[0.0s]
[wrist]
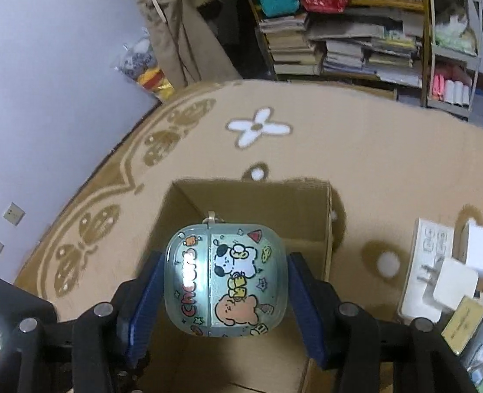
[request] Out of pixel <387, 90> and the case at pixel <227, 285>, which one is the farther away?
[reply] Pixel <387, 90>, I'd say.
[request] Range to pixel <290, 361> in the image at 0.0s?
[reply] Around 21.9 centimetres.
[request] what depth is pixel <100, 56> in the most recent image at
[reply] Approximately 97.9 centimetres.
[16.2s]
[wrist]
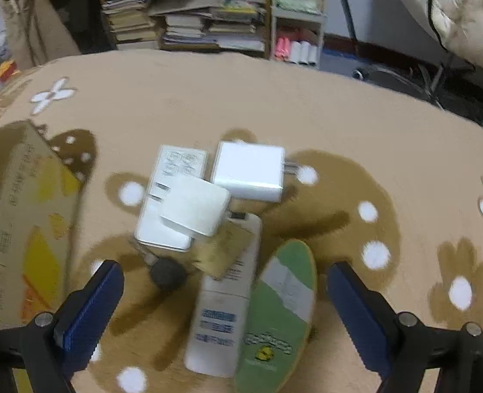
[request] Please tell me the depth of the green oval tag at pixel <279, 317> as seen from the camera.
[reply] It's 19.5 centimetres away.
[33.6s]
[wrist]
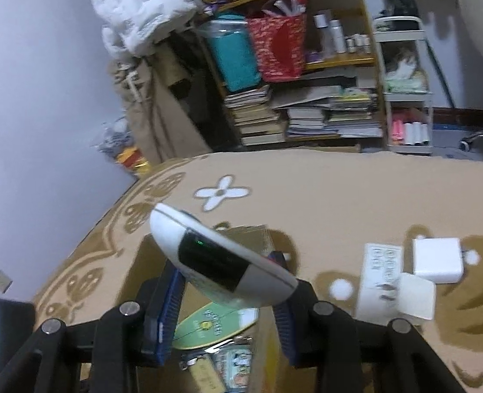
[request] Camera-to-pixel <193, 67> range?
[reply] 117.0 centimetres or so.
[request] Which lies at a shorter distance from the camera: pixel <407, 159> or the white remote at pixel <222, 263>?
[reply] The white remote at pixel <222, 263> is closest.
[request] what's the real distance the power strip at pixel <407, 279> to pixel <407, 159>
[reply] It comes to 24.9 centimetres.
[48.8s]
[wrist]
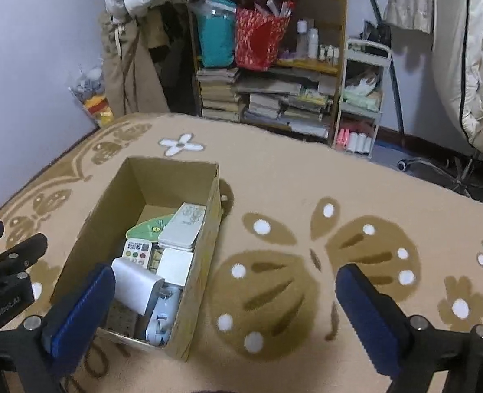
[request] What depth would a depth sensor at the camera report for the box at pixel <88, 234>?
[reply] That's 28.6 centimetres.
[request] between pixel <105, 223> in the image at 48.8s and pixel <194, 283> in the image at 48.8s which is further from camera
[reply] It would be pixel <105, 223> in the image at 48.8s.
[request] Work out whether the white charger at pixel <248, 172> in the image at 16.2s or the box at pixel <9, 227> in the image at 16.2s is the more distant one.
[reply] The white charger lies farther out.
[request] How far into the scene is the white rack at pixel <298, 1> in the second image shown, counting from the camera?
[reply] It's 72.4 centimetres away.
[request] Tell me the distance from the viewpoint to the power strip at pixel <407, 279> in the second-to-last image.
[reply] Close to 22.8 centimetres.
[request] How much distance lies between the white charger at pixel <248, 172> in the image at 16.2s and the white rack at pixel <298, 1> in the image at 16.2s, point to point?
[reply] It comes to 82.8 centimetres.
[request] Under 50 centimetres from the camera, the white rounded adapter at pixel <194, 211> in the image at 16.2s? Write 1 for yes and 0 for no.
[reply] 1
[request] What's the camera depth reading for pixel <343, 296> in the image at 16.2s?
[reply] About 9.4 centimetres.
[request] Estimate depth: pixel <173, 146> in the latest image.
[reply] 57.8 centimetres, roughly.
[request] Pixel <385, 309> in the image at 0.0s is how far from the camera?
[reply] Roughly 22.0 centimetres from the viewpoint.
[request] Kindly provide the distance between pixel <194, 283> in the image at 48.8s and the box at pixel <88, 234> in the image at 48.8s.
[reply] That's roughly 14.5 centimetres.
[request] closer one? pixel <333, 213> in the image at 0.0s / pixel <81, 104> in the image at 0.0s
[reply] Pixel <333, 213> in the image at 0.0s.
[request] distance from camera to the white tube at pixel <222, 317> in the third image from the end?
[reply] 18.8 centimetres.
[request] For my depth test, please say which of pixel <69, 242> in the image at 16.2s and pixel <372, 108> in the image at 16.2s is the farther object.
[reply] I think pixel <372, 108> in the image at 16.2s.
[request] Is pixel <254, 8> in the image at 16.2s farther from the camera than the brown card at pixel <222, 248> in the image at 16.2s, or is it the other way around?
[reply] Pixel <254, 8> in the image at 16.2s is more distant.
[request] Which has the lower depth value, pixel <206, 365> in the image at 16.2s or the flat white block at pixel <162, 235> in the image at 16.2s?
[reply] Pixel <206, 365> in the image at 16.2s is nearer.
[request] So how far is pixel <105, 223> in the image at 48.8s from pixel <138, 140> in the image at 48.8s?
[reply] Around 33.6 centimetres.
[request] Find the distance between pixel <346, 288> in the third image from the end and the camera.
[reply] The camera is 9.4 centimetres from pixel <346, 288> in the third image from the end.
